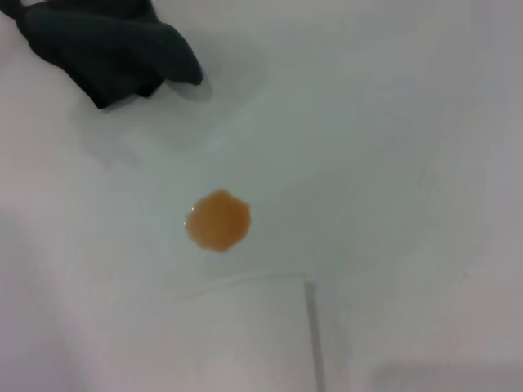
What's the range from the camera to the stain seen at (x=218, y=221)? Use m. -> 0.31
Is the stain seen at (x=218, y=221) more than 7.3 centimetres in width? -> Nope
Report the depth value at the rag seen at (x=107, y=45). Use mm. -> 328
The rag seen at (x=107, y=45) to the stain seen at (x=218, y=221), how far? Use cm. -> 14
